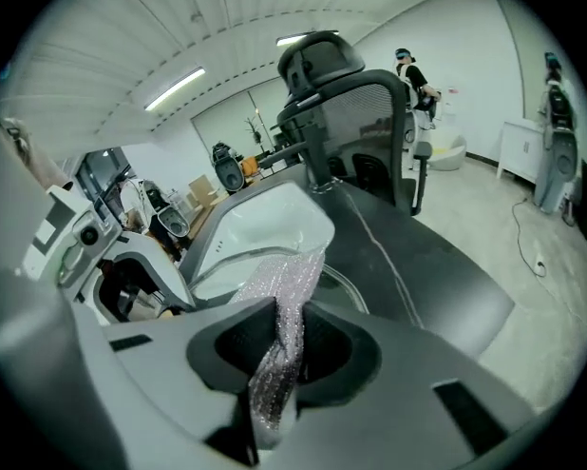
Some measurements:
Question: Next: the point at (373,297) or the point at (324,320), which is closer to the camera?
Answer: Going with the point at (324,320).

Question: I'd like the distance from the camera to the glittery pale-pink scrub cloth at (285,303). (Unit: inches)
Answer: The camera is 3.7 inches from the glittery pale-pink scrub cloth at (285,303).

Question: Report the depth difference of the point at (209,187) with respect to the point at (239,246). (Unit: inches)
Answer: 120.4 inches.

